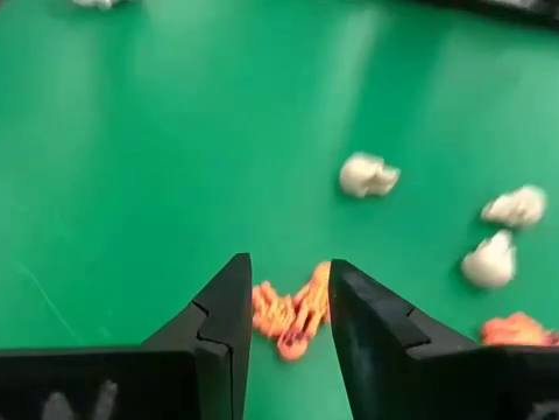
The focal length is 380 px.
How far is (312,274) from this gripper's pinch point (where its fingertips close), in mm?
84

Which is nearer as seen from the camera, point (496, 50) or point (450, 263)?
point (450, 263)

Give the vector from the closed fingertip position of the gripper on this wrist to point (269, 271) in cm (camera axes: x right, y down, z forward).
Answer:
(-0.8, 1.2, 8.4)

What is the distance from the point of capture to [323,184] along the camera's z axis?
9.10 inches

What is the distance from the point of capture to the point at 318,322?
0.581ft

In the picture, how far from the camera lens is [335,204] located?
0.735 feet

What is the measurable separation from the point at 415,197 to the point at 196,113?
150mm

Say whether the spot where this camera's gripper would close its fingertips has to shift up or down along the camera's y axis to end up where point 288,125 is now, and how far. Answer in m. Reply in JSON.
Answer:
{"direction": "up", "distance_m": 0.075}

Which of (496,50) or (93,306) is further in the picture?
(496,50)

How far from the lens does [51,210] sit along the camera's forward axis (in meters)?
0.195

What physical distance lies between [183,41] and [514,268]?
27.3 centimetres

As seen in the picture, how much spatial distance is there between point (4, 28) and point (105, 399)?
344mm

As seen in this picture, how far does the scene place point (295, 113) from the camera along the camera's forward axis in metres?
0.263

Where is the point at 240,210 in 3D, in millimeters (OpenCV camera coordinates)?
(-22, 0, 212)

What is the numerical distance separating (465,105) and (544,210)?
3.76 inches

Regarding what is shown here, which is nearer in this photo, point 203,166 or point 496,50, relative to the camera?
point 203,166

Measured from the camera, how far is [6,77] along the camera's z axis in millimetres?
246

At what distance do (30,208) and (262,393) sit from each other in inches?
6.03

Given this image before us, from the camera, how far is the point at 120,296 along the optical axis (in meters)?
0.175

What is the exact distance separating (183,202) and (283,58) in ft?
0.504

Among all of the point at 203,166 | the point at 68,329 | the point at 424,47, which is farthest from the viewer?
the point at 424,47

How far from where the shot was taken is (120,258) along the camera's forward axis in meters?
0.186

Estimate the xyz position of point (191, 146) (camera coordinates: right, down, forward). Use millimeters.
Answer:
(-55, -40, 233)

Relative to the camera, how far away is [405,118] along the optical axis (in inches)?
10.82

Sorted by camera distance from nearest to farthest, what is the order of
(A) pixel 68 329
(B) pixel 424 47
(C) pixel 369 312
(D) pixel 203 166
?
(C) pixel 369 312 → (A) pixel 68 329 → (D) pixel 203 166 → (B) pixel 424 47

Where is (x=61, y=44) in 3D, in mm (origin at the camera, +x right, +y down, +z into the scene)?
(-164, -124, 272)

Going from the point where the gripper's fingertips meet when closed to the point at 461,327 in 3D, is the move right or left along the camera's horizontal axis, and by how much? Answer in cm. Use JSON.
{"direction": "right", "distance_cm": 8.6}
